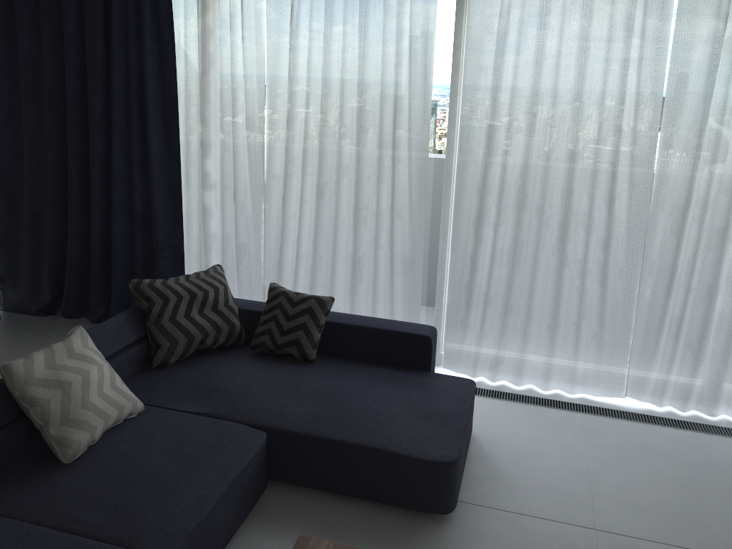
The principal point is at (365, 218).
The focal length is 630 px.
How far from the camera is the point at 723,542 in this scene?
8.79 feet

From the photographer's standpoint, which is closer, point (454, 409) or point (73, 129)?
point (454, 409)

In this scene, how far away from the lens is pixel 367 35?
3.86 meters

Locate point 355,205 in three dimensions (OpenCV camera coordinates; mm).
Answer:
(-67, -82, 4081)

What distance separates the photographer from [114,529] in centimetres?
216

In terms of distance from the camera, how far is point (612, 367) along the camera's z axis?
3834 millimetres

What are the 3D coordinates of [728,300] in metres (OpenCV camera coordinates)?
(2.07, 0.47, 3.59)

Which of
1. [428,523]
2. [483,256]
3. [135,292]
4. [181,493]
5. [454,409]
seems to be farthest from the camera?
[483,256]

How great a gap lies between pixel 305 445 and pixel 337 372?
60 centimetres

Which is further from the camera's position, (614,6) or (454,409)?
(614,6)

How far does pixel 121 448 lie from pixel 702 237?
3.17m

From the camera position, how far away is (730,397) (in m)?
3.71

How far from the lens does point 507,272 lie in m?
3.88

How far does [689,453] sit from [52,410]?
3104 millimetres

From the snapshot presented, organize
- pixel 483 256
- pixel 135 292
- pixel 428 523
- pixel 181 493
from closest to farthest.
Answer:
pixel 181 493, pixel 428 523, pixel 135 292, pixel 483 256

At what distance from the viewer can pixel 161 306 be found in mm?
3392

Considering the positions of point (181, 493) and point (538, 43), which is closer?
point (181, 493)

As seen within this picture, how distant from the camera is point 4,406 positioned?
8.24 feet

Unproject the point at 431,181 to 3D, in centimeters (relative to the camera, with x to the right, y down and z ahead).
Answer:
(42, -23, 407)

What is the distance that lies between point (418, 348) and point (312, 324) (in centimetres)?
60

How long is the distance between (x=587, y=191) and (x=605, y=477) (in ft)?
5.08

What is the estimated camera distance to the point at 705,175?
3.51m

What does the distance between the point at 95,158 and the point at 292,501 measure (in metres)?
2.83
